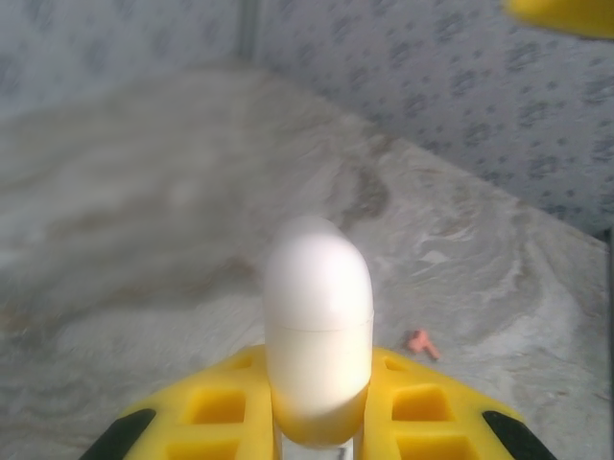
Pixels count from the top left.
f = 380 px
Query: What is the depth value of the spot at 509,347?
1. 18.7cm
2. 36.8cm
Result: 2
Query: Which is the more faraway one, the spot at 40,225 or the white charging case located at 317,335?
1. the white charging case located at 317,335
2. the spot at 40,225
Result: 2
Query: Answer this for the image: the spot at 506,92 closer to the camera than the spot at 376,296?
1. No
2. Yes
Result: 1
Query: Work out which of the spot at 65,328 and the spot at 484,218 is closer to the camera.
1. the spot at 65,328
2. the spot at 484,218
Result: 1
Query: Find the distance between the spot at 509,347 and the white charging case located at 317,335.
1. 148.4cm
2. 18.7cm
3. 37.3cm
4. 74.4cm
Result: 3
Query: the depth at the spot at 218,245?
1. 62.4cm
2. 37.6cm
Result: 2
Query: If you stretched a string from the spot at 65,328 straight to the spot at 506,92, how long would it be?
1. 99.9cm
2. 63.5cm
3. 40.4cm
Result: 2
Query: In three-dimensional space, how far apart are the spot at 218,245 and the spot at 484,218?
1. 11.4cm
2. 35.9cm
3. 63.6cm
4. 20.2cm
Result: 2
